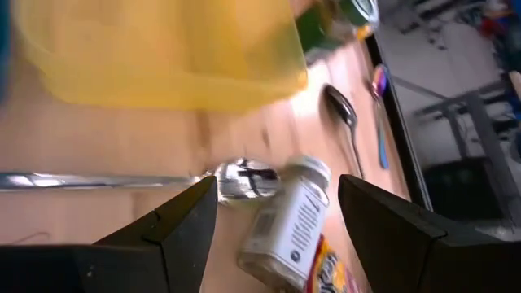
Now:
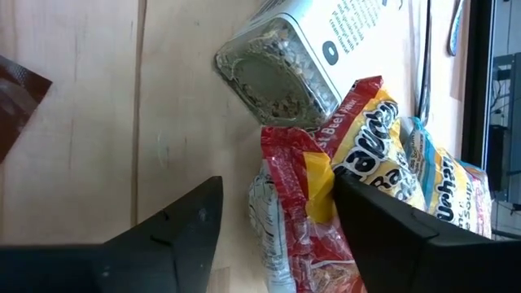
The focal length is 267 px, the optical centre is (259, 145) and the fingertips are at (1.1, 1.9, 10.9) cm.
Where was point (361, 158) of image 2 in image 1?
out of view
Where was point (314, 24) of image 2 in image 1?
[285, 247]
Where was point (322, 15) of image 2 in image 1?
[288, 240]
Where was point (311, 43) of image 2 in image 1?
[284, 258]
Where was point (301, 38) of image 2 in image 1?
[279, 259]
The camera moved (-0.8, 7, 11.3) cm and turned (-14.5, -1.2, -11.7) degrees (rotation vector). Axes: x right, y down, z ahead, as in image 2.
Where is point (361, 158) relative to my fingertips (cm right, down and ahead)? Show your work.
Match in image 1: out of view, so can't triangulate
Depth ~ 9.9 cm
Right of the camera = (x - centre x) * depth / focal length = (361 - 259) * 9.9 / 267 = 3.8 cm
Down from the camera = (y - centre y) * depth / focal length = (158 - 145) * 9.9 / 267 = 0.5 cm
Offset = (right, down, depth) - fingertips = (3.8, 0.5, 9.9) - (1.1, 1.9, 10.9) = (2.7, -1.4, -1.0) cm
Between the fingers? maybe
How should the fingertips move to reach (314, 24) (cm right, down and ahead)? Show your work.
Match in image 1: (285, 247)
Lens distortion: small
Without the rotation = (285, 247) rotated by (14.5, 1.2, 11.7) degrees = (276, 179)
Shift in y = 179 - 24 = 155 px
Pixels from centre = 179 - 145 = 34 px
Depth = (focal length * move down - pixels from centre * move ahead) / shift = (267 * 7 - 34 * 11.3) / 155 = (1869 - 384.2) / 155 = 1484.8 / 155 = 9.6 cm
Right of the camera = (x - centre x) * depth / focal length = (314 - 259) * 9.6 / 267 = 2.0 cm
Down from the camera = (y - centre y) * depth / focal length = (24 - 145) * 9.6 / 267 = -4.4 cm
Offset = (right, down, depth) - fingertips = (2.0, -4.4, 9.6) - (1.1, 1.9, 10.9) = (0.9, -6.3, -1.3) cm
Between the fingers? no
